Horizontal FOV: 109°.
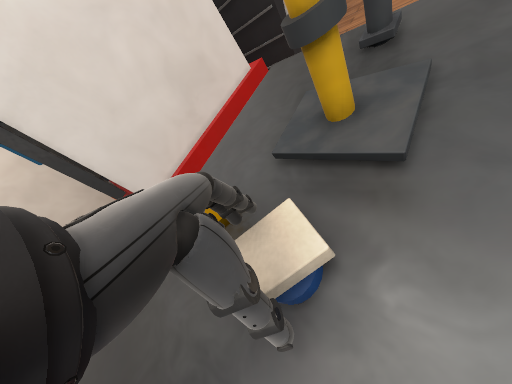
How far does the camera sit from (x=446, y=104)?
191 mm

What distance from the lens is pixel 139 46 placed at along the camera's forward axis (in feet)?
3.573

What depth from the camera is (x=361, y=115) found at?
219 millimetres

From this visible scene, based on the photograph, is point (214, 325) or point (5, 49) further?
point (5, 49)

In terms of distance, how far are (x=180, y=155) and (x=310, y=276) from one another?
1.378 metres

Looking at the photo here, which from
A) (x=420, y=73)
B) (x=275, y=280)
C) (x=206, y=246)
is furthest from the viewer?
(x=420, y=73)

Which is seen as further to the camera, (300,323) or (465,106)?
(465,106)

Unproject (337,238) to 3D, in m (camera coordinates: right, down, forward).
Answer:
(0.079, 0.045, 0.179)

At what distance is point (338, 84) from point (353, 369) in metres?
0.252

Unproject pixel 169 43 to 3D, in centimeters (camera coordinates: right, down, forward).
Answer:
(-56.3, -96.7, 119.7)

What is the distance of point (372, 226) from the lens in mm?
168

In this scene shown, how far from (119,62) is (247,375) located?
146.2cm

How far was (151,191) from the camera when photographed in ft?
0.278

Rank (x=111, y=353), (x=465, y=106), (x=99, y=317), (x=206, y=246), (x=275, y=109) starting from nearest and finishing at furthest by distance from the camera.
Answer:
(x=99, y=317) → (x=206, y=246) → (x=465, y=106) → (x=111, y=353) → (x=275, y=109)

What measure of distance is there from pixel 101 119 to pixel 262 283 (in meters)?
1.308

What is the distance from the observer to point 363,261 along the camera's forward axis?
15.7 cm

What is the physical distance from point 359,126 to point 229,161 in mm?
238

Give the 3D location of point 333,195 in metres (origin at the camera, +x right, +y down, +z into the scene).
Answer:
(0.087, 0.004, 0.206)

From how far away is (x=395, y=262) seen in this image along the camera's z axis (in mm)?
145

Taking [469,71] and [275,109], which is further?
[275,109]

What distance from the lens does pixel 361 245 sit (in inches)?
6.48

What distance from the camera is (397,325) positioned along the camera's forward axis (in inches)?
4.99

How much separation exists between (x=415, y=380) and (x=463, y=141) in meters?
0.190
